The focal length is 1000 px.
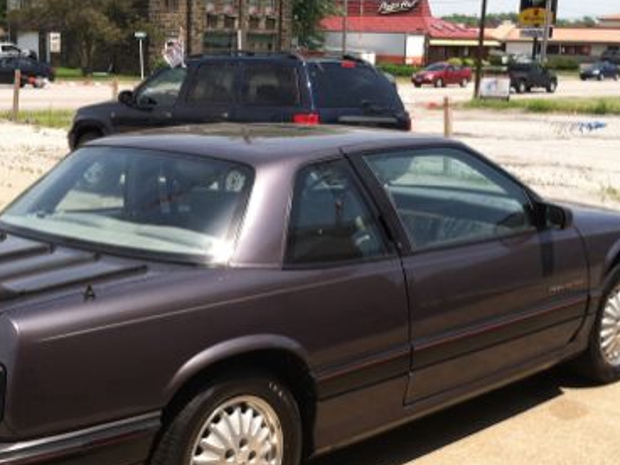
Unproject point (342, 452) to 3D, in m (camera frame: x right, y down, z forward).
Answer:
(0.16, 1.06, 4.85)

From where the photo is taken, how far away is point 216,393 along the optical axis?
3.53 metres

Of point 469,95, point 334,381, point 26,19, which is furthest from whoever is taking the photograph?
point 26,19

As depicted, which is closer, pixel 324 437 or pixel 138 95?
pixel 324 437

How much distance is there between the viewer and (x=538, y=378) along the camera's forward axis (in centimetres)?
601

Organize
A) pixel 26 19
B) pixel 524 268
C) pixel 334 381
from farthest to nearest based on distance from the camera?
pixel 26 19 → pixel 524 268 → pixel 334 381

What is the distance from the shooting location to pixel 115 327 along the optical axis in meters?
3.29

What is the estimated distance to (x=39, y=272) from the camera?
11.7ft

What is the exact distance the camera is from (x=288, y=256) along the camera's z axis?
3.93 meters

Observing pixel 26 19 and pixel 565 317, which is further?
pixel 26 19

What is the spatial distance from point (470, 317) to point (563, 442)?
0.91 meters

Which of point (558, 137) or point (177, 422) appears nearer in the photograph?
point (177, 422)

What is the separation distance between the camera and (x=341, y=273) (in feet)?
13.3

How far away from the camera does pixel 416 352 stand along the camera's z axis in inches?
170

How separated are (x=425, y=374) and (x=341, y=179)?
0.93 meters

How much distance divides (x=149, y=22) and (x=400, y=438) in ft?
205

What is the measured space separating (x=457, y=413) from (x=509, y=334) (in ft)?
2.40

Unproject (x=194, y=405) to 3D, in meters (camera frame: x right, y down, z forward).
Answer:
(-0.40, 0.60, 3.47)

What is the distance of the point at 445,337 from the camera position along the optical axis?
14.7 feet

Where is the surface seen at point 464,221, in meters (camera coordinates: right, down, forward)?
(0.75, -0.05, 4.89)

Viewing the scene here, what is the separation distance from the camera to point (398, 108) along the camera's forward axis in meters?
11.6

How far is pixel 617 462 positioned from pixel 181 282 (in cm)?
239

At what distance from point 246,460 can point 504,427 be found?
193 centimetres
